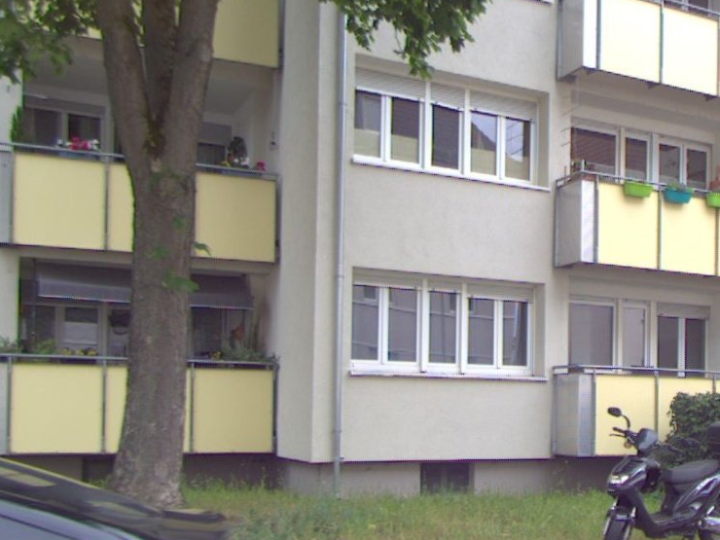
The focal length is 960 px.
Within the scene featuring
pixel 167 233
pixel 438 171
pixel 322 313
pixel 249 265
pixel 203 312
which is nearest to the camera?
pixel 167 233

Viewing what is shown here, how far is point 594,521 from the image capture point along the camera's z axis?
807 cm

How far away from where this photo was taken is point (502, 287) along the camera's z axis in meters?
14.5

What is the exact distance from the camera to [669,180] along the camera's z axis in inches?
561

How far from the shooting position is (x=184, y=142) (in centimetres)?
931

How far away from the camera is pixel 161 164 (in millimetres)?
8786

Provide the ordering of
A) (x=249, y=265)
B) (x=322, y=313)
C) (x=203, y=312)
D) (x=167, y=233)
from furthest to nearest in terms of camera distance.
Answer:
(x=203, y=312) > (x=249, y=265) > (x=322, y=313) > (x=167, y=233)

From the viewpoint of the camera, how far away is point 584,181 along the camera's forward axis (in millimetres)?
13897

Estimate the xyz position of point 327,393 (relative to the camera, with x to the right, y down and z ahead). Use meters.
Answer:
(-0.42, 1.59, 12.97)

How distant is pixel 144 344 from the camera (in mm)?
9066

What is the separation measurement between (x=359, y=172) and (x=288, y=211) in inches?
48.5

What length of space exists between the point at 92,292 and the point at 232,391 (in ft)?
10.4

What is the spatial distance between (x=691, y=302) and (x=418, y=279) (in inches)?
214

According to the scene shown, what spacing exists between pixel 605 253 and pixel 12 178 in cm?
817

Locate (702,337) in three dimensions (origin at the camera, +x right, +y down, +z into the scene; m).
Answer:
(6.01, 1.08, 16.17)

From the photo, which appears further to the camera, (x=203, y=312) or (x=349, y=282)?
(x=203, y=312)

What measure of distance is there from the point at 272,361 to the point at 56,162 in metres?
3.80

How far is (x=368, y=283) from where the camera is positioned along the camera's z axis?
13.9 meters

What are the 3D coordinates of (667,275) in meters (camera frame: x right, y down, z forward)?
(5.08, 0.05, 15.42)

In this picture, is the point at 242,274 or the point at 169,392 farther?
the point at 242,274

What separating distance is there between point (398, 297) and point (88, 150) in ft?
15.1

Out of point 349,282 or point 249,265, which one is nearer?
point 349,282

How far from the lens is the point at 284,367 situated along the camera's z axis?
13.8 m
